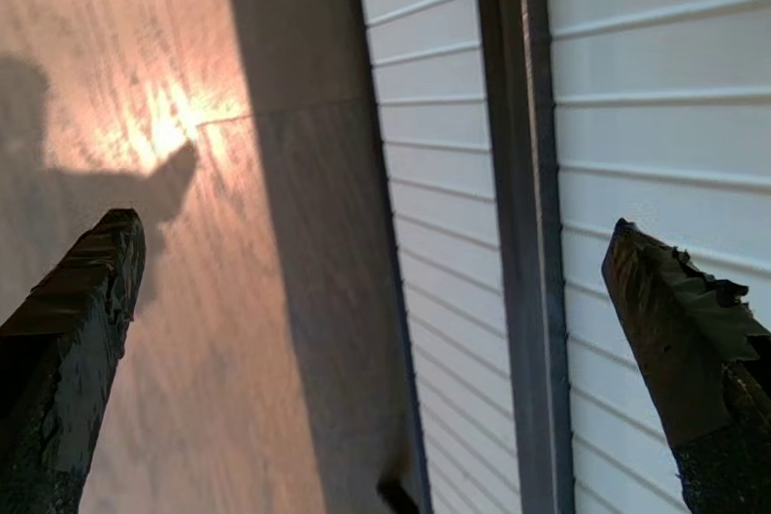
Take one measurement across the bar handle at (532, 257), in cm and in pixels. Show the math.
True size ~ 2.2 cm
Opposite edges: (502, 260), (561, 256)
Size in the image = sqrt((561 - 502)**2 + (260 - 256)**2) = 59 px
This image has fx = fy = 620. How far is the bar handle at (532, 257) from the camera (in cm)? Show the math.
Distance = focal length * true size / size in the image = 620 * 2.2 / 59 = 23.1 cm
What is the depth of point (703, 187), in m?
0.162
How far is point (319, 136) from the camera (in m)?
0.462
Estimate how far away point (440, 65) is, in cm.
26.9
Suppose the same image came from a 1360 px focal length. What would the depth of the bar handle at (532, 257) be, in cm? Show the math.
Distance = focal length * true size / size in the image = 1360 * 2.2 / 59 = 50.7 cm
